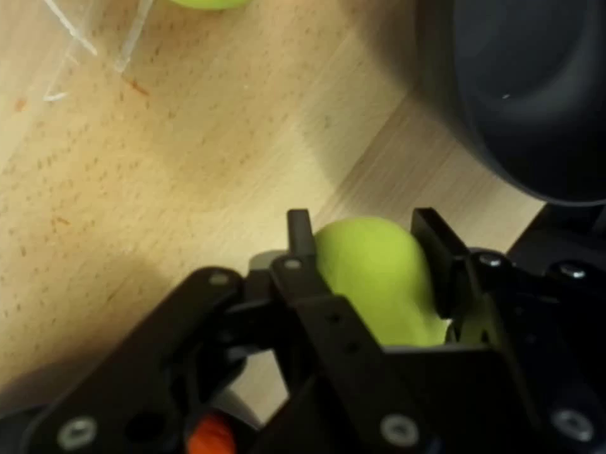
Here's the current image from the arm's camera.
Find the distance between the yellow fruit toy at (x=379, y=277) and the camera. 13.4cm
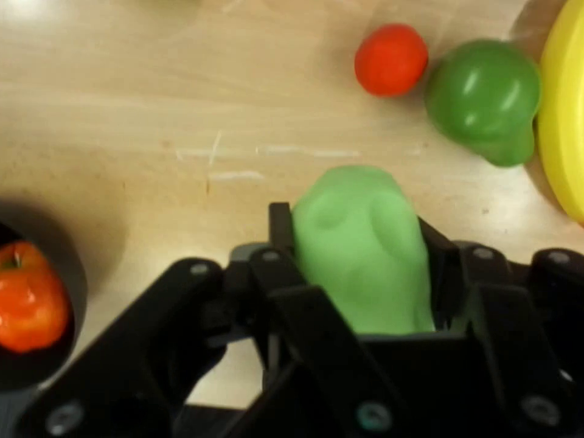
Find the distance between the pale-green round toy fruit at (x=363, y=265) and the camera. 13.8cm
